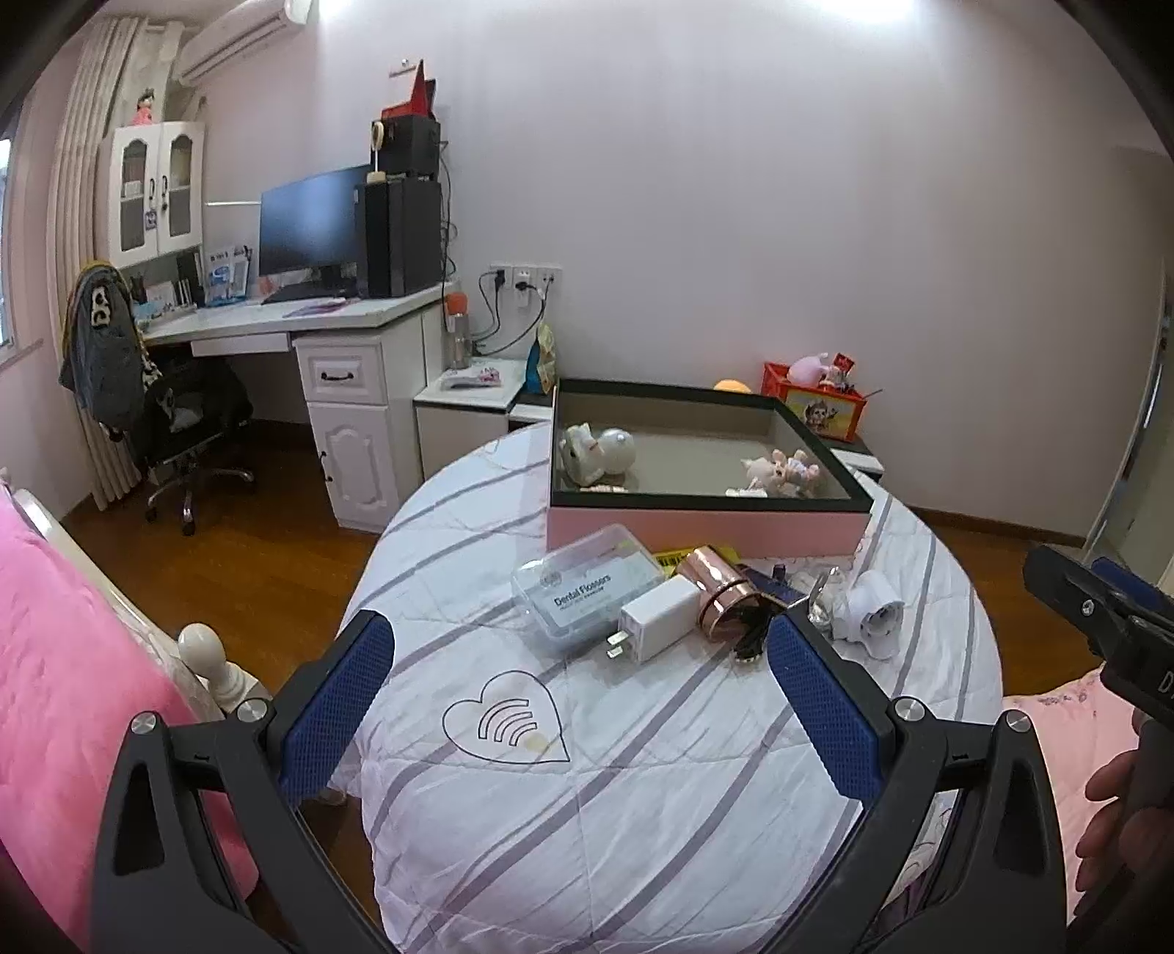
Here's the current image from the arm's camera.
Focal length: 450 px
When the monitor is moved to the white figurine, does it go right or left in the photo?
Right.
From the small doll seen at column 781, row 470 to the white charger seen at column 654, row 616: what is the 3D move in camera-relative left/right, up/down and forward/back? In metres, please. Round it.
0.15 m left / 0.09 m down / 0.15 m back.
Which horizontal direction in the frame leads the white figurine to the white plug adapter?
Right.
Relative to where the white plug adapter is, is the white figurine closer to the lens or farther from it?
Farther.
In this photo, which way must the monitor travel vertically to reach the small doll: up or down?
Down.
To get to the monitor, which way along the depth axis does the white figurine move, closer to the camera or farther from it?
Farther.
